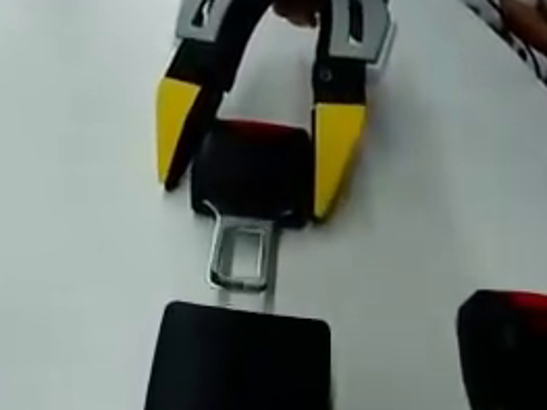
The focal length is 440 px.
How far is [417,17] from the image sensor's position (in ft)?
1.463

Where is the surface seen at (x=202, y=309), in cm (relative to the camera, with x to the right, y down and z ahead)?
(-2.0, 2.9, 12.0)

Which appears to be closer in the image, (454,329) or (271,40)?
(454,329)

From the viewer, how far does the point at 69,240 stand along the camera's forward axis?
0.560ft

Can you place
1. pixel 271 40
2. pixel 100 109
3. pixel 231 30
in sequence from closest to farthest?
pixel 231 30
pixel 100 109
pixel 271 40

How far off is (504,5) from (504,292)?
1039 mm

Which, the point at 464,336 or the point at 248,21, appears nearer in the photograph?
the point at 464,336

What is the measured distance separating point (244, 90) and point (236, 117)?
3.4 cm

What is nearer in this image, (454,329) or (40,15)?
(454,329)

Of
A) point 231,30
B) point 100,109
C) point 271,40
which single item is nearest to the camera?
point 231,30

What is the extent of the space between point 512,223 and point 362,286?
0.106 metres

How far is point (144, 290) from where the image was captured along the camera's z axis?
0.518ft

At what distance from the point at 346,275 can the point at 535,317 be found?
7.7 cm

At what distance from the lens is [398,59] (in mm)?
343

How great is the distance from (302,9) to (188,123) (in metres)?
0.098

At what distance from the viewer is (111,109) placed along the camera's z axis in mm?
245

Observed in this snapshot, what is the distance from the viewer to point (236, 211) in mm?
179

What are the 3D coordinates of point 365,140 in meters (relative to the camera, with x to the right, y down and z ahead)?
(0.052, -0.037, 0.246)

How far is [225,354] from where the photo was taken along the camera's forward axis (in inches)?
4.36

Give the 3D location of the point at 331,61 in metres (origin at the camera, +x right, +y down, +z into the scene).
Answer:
(0.026, -0.063, 0.185)

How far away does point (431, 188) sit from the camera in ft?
0.733

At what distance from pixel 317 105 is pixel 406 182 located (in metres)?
0.071

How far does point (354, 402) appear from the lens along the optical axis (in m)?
0.136
